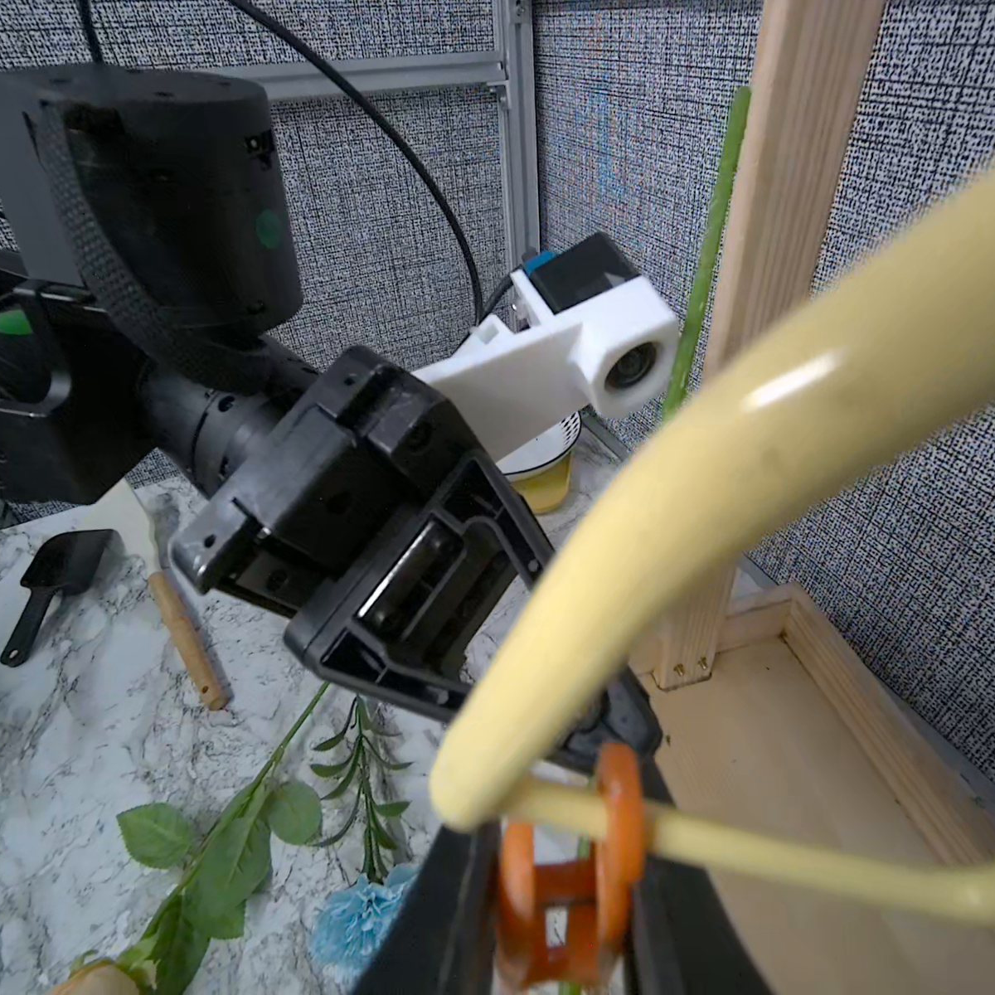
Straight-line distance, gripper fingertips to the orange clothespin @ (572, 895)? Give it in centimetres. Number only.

1.5

